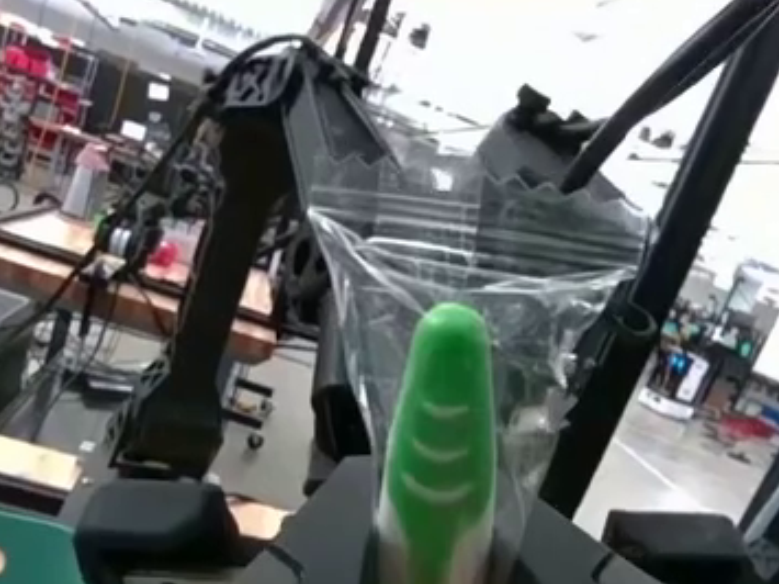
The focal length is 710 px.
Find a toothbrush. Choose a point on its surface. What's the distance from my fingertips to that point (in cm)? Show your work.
Where the fingertips would meet: pixel (415, 506), depth ≈ 11.0 cm
Toothbrush: pixel (439, 464), depth ≈ 7.4 cm
Forward = object depth − fingertip depth = 7.4 − 11.0 = -3.6 cm
Right of the fingertips ≈ -0.1 cm
Down from the fingertips ≈ -1.1 cm
Distance = √(forward² + right² + down²) = √((-3.6)² + (-0.1)² + (-1.1)²) = 3.8 cm
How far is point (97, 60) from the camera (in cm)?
476.0
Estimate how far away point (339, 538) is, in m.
0.078
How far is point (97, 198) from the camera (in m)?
2.038
